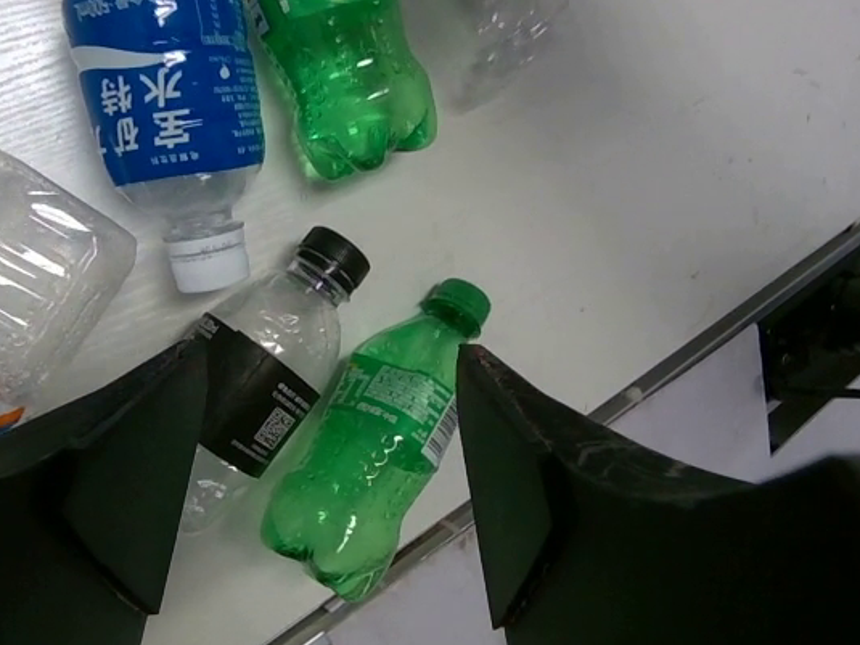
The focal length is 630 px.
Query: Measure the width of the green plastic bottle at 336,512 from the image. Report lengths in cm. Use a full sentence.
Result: The green plastic bottle at 336,512 has a width of 5.7 centimetres.
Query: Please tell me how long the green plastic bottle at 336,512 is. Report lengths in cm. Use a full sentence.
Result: Judging from the image, the green plastic bottle at 336,512 is about 15.4 centimetres long.
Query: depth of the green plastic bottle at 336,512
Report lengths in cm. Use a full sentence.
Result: Looking through the camera, the green plastic bottle at 336,512 is about 26.6 centimetres away.
